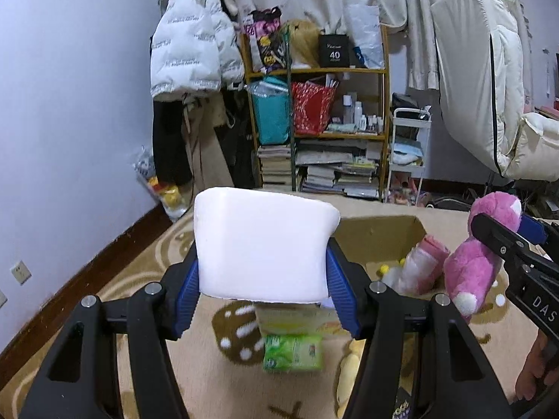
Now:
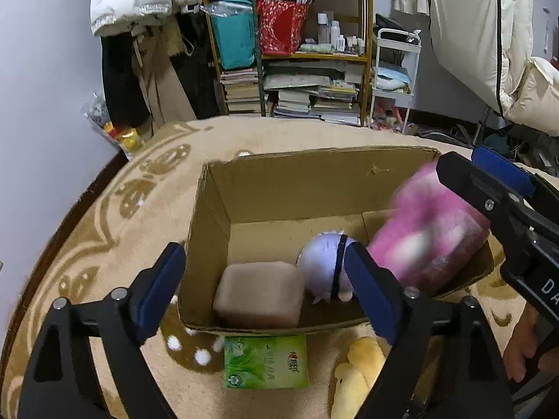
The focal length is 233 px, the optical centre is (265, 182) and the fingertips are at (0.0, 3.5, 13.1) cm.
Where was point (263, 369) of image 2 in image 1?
[291, 355]
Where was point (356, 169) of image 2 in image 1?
[358, 232]
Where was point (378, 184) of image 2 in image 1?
[375, 242]
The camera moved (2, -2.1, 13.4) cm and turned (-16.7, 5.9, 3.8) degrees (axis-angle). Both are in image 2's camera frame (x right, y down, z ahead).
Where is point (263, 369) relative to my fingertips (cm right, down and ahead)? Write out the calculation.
Same point in image 1: (291, 355)
Lens distortion: large, but it mostly cancels out here
Corrected for the turn = (291, 355) rotated by (16.7, -5.9, -3.8) degrees = (272, 265)
Disparity in y = 265 - 369 = -104 px
Pixels from centre = 265 - 182 = 83 px
Depth = (focal length · move down - pixels from centre · move ahead) / disparity = (233 · (-2.1) - 83 · 13.4) / (-104) = (-489.3 - 1112.2) / (-104) = -1601.5 / (-104) = 15.4 cm
Right of the camera ≈ -0.2 cm
Down from the camera ≈ 16.3 cm
Offset = (right, down, depth) - fingertips = (-0.2, 16.3, 15.4) - (0.0, 3.5, 13.1) = (-0.2, 12.8, 2.3) cm
Would the fingertips close on that exact spot? no
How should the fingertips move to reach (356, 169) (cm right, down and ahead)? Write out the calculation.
Same point in image 1: (358, 232)
Lens distortion: too large to triangulate
Estimated depth ≈ 21.9 cm
Right of the camera ≈ 9.0 cm
Down from the camera ≈ -1.3 cm
Offset = (right, down, depth) - fingertips = (9.0, -1.3, 21.9) - (0.0, 3.5, 13.1) = (9.0, -4.8, 8.8) cm
Would the fingertips close on that exact spot? no
